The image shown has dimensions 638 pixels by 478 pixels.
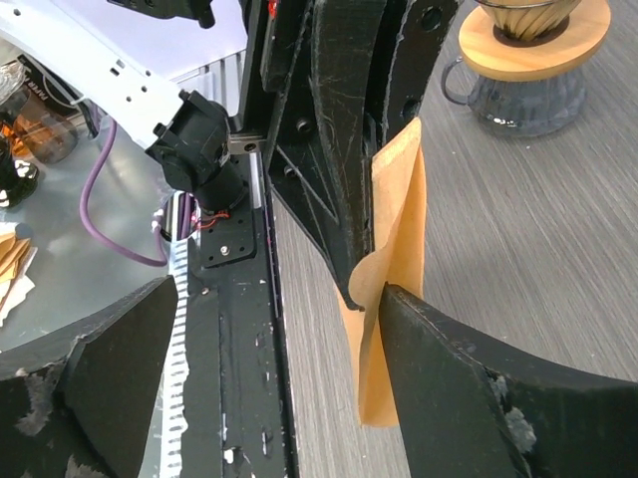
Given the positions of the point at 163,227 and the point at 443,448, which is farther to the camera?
the point at 163,227

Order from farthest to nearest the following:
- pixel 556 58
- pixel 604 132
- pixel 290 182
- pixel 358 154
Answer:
pixel 604 132 → pixel 556 58 → pixel 290 182 → pixel 358 154

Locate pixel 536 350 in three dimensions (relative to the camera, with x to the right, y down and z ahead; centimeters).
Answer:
(17.7, 9.1, 36.6)

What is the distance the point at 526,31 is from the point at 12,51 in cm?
69.8

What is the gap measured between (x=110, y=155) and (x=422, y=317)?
0.704 metres

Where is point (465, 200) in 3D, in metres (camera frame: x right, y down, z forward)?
(0.149, -0.039, 0.457)

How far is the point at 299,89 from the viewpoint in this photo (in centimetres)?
16.4

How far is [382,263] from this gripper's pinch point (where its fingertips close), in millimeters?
40

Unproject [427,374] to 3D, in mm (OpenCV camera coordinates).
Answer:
(25, 31, 101)

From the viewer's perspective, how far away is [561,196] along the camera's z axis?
42.8cm

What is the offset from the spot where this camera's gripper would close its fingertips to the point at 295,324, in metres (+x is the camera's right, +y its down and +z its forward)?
(-0.009, 0.069, 0.290)

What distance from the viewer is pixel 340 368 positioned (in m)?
0.402

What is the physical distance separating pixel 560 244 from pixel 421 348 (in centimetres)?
35.7

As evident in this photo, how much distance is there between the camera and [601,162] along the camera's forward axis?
435mm

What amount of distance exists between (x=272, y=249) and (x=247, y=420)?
0.188 metres

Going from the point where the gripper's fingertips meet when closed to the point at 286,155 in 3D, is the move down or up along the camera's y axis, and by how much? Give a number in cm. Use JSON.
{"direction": "up", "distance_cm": 5.4}

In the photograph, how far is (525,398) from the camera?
0.062 metres

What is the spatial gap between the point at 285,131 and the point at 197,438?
33.8cm

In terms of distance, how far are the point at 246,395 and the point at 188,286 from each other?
152 mm

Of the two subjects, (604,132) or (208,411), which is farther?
(604,132)

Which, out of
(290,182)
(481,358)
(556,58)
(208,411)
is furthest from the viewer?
(208,411)

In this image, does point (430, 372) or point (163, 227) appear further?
point (163, 227)

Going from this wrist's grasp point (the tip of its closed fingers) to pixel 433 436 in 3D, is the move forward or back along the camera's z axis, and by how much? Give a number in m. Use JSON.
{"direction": "back", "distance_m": 0.051}

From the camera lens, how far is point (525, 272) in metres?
0.402

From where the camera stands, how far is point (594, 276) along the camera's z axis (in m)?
0.384

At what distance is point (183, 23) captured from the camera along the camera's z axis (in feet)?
2.249

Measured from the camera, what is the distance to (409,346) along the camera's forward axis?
4.51 inches
